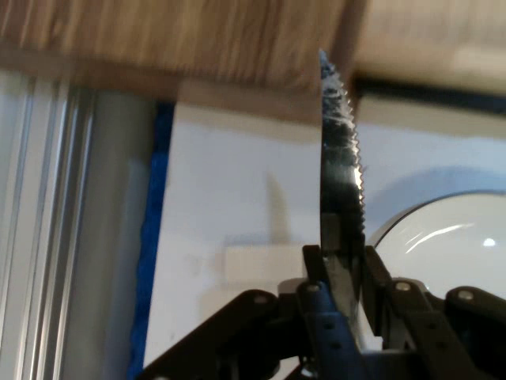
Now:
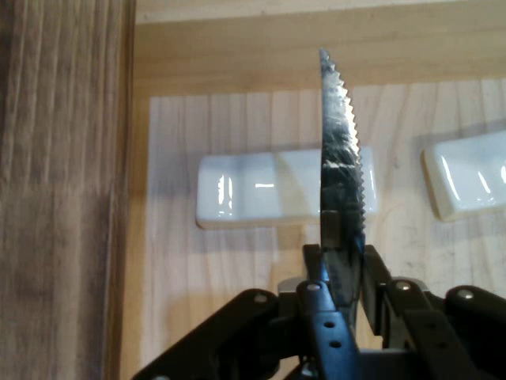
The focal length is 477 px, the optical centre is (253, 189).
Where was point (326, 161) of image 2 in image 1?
moved
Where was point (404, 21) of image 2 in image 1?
out of view
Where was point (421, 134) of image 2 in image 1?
out of view
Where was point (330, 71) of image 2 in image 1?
moved
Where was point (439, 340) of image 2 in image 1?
on the gripper
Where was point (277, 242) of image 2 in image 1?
out of view
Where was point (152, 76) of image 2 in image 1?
out of view
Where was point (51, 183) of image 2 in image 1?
out of view
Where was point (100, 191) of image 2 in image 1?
out of view
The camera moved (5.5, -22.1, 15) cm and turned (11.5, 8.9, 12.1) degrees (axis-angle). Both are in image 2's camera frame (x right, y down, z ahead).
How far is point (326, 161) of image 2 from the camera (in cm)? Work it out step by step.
Match in image 1: it moved, so can't triangulate
Depth ≈ 16.9 cm
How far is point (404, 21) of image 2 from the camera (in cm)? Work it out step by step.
Match in image 1: out of view, so can't triangulate
Depth ≈ 23.3 cm
